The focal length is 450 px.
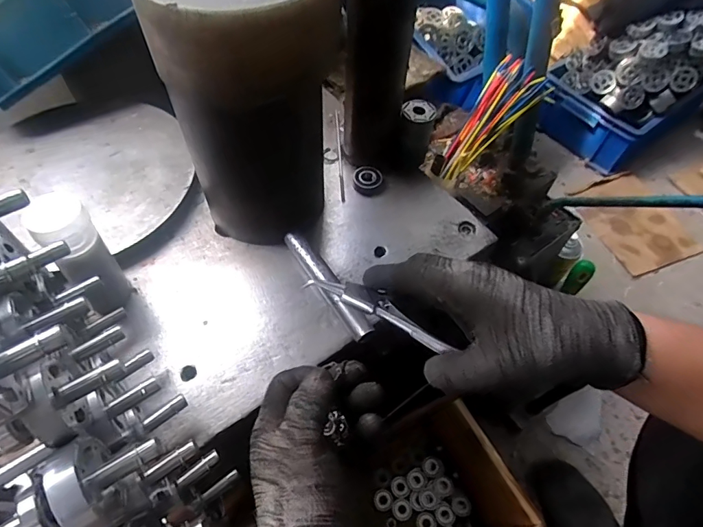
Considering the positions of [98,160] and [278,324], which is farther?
[98,160]

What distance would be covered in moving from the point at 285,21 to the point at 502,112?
0.36m

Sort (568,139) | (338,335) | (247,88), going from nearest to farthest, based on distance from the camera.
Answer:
(247,88) < (338,335) < (568,139)

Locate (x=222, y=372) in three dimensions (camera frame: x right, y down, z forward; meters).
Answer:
(-0.117, 0.099, 0.400)

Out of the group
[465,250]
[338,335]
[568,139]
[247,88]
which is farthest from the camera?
[568,139]

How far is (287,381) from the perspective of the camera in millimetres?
338

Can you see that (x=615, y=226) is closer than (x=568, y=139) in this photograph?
Yes

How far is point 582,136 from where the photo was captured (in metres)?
1.18

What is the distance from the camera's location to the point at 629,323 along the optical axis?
0.29 meters

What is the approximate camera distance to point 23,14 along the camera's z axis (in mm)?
477

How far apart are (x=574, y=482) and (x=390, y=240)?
0.55 m

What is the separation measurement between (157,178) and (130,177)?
0.106 ft

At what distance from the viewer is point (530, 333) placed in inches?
11.16

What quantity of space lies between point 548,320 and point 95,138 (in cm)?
54.1

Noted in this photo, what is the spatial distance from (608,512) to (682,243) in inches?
27.09

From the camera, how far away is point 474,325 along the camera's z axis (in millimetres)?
295

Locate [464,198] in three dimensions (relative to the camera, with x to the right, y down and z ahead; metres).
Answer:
(0.156, -0.091, 0.632)

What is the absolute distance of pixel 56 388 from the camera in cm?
24.7

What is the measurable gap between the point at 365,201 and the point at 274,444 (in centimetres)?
30.6

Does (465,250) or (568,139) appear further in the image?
(568,139)

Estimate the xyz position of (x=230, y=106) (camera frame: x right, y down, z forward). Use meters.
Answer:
(-0.089, -0.115, 0.324)

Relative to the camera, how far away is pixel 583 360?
0.28 meters

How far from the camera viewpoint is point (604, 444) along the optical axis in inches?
31.80
